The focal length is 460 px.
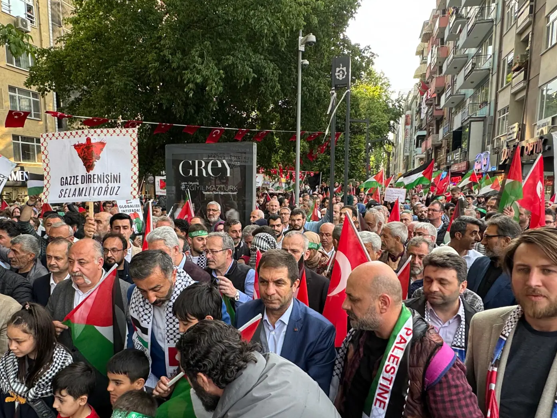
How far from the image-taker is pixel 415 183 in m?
14.4

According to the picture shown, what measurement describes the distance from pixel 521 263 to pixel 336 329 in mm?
1943

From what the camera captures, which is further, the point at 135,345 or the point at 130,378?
the point at 135,345

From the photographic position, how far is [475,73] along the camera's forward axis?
35.1m

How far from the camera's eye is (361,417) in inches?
86.7

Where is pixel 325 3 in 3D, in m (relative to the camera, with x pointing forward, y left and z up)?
(19.38, -1.78, 8.17)

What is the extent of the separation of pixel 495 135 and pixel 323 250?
91.4 feet

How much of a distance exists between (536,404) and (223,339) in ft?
4.35

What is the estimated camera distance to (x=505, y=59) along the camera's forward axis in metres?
29.7

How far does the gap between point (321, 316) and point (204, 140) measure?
16.5 m

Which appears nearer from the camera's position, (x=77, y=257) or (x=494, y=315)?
(x=494, y=315)

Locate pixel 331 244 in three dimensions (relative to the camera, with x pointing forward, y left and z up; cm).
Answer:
(693, -77, -55)

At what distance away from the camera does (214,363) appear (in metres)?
1.73

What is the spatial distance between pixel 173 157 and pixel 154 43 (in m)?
7.11

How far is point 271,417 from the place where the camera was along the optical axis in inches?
64.2

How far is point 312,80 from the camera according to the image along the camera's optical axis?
20.4m

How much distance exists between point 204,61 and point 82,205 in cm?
688

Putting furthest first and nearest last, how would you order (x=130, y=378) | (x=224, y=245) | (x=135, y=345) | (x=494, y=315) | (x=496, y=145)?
(x=496, y=145) → (x=224, y=245) → (x=135, y=345) → (x=130, y=378) → (x=494, y=315)

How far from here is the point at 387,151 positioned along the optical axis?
2935 inches

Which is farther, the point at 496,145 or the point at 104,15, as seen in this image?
the point at 496,145

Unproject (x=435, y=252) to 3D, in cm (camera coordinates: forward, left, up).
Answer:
(327, -107, -31)

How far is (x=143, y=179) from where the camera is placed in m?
23.4

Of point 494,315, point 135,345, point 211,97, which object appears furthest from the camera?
point 211,97
